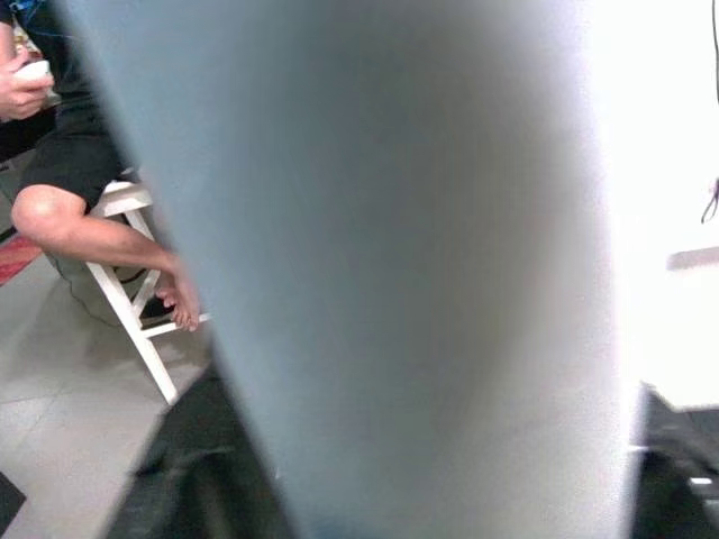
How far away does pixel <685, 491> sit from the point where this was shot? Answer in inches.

Approximately 2.3in

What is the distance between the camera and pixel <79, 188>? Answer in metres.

Approximately 0.866m

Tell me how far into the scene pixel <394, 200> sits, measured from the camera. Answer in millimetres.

Approximately 49mm

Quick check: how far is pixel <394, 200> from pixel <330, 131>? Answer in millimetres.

Approximately 10mm

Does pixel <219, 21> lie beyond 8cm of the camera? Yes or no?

No

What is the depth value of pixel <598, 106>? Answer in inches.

Approximately 1.7in

